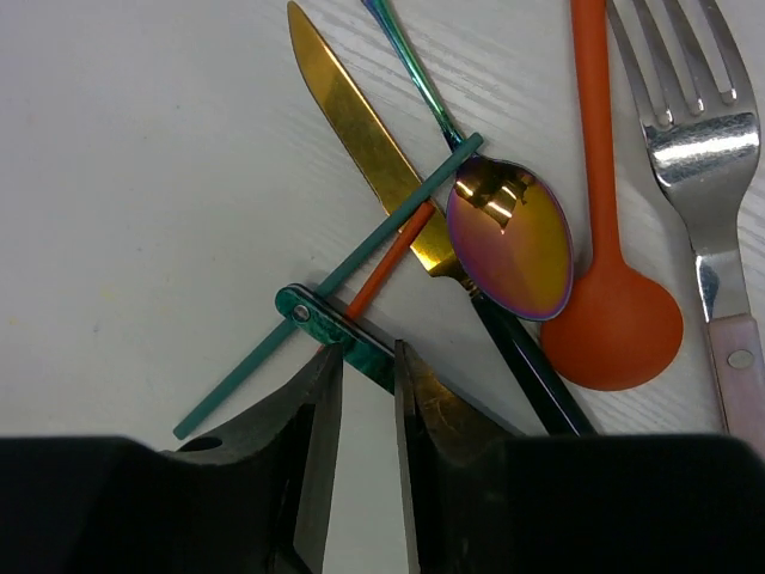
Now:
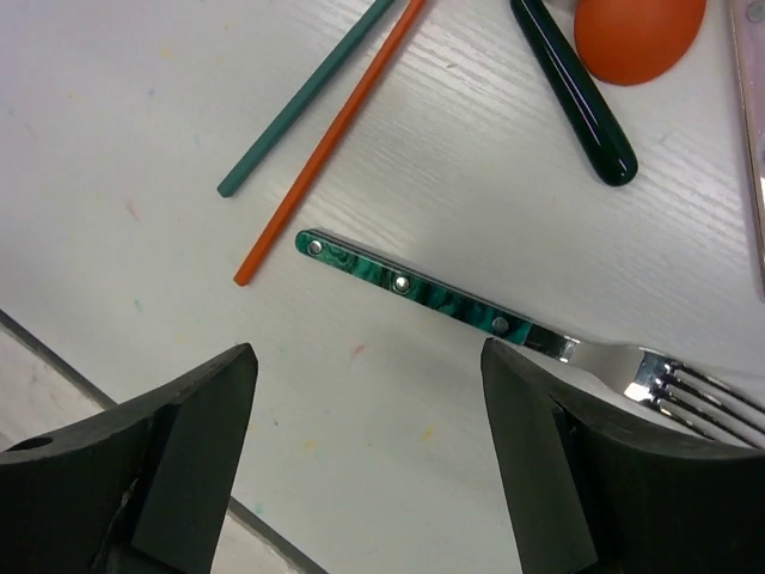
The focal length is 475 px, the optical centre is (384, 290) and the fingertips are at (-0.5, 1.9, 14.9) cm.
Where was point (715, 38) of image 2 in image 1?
[692, 354]
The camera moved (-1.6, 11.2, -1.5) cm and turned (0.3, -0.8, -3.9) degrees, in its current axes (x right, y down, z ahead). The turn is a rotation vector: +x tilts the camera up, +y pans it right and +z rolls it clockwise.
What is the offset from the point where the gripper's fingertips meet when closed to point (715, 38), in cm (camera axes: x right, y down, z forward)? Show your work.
Match in image 1: (692, 354)
Lens distortion: small
Corrected for the turn = (692, 354) rotated by (-0.3, 0.8, 3.9) degrees = (697, 378)
Disparity in y = 378 - 38 = 340 px
Pixels from centre = 378 - 290 = 88 px
Depth = (focal length * move down - pixels from centre * move ahead) / disparity = (475 * 11.2 - 88 * (-1.5)) / 340 = (5320 - (-132)) / 340 = 5452 / 340 = 16.0 cm
Right of the camera ~ 11.3 cm
Down from the camera ~ -8.6 cm
Offset = (right, down, depth) - fingertips = (11.3, -8.6, 16.0) - (-0.5, 1.9, 14.9) = (11.8, -10.5, 1.1) cm
Between the fingers? no
